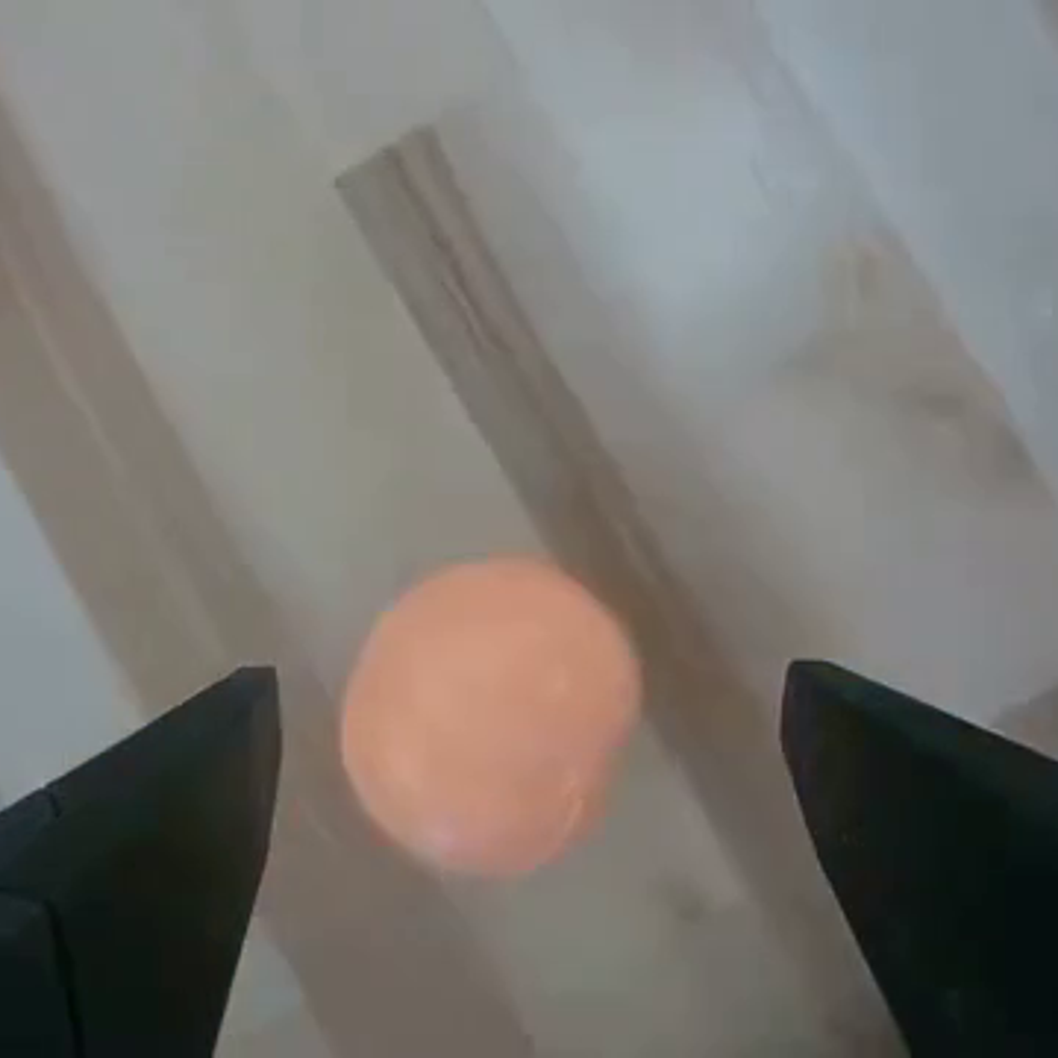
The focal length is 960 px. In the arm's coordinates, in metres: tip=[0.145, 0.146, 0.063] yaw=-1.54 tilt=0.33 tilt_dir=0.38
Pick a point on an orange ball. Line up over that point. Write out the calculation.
Orange ball: pixel (492, 715)
Where the gripper would land: (542, 636)
Gap right in the picture ≈ -0.008 m
Gap up in the picture ≈ -0.012 m
Picture right, in the arm's axes = (cos(yaw), sin(yaw)) = (cos(-1.54), sin(-1.54)) = (0.031, -1.000)
Picture up, in the arm's axes = (-sin(yaw), cos(yaw)) = (1.000, 0.031)
Move = gap right · picture right + gap up · picture up = -0.008 · (0.031, -1.000) + (-0.012) · (1.000, 0.031) = (-0.012, 0.008) m
New position = tip + move = (0.145, 0.146) + (-0.012, 0.008) = (0.133, 0.154) m
Length of the move = √((-0.012)² + 0.008²) = 0.014 m
Already lined up (within 0.02 m)? 0.014 < 0.02, so yes
